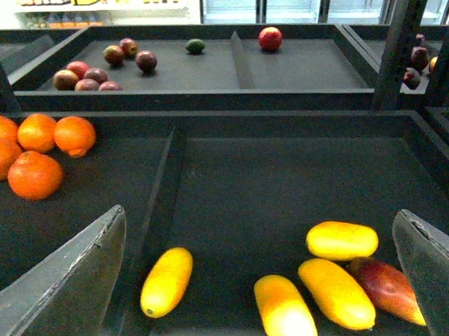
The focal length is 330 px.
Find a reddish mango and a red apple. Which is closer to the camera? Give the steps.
Reddish mango: pixel (387, 288), depth ≈ 45.9 cm
Red apple: pixel (271, 38), depth ≈ 138.6 cm
Depths: 45.9 < 138.6
Closer to the camera: reddish mango
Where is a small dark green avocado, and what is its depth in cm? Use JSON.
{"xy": [194, 45], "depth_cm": 139.0}
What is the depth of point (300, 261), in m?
0.557
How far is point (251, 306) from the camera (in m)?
0.492
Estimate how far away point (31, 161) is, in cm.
66.3
